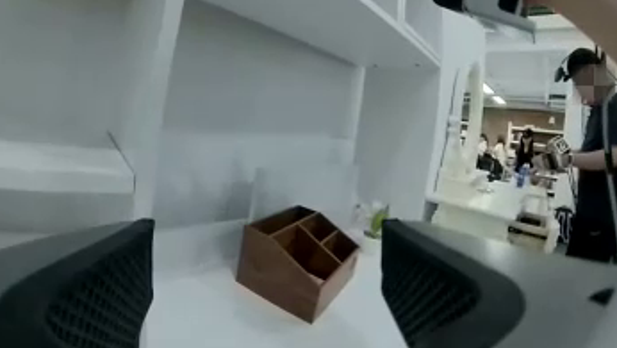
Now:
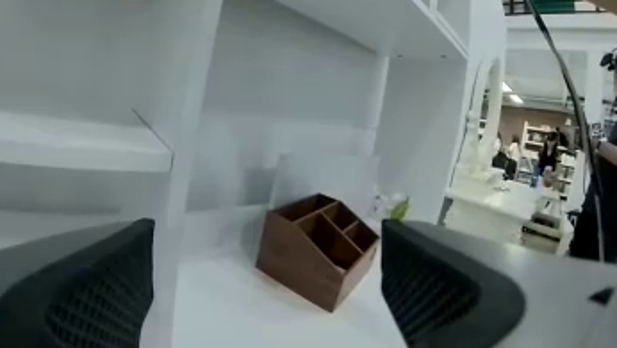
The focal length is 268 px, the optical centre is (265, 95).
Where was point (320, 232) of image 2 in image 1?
[298, 245]
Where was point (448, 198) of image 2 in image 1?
[432, 203]
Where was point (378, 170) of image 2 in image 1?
[358, 179]
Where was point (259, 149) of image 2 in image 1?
[236, 163]
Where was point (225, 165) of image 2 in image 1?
[203, 181]
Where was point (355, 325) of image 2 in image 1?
[337, 336]
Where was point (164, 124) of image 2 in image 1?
[132, 146]
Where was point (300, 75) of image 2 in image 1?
[275, 90]
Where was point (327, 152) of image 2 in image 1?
[305, 164]
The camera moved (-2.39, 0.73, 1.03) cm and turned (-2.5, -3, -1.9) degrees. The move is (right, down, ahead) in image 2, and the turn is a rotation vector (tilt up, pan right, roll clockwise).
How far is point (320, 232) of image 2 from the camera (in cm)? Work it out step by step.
Same point in image 1: (298, 245)
Lens distortion: too large to triangulate
Depth by eye ≈ 47.5 cm
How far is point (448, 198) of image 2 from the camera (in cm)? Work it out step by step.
Same point in image 1: (432, 203)
Lens distortion: too large to triangulate
Depth by eye ≈ 121.6 cm
